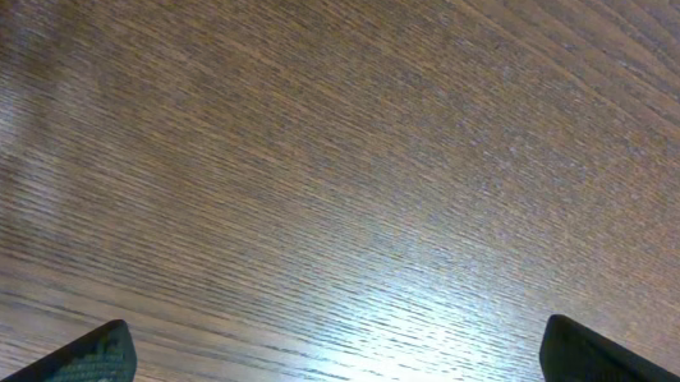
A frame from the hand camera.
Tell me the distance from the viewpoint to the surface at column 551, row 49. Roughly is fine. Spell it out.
fifteen centimetres
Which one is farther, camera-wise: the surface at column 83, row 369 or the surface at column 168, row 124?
the surface at column 168, row 124
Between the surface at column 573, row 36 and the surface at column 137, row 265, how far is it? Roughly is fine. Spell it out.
eighteen centimetres
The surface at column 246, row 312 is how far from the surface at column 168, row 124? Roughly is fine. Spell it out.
eight centimetres
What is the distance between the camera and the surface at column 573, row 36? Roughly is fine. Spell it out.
fifteen centimetres
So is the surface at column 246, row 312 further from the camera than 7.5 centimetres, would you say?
yep
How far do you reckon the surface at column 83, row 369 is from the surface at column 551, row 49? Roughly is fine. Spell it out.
seventeen centimetres
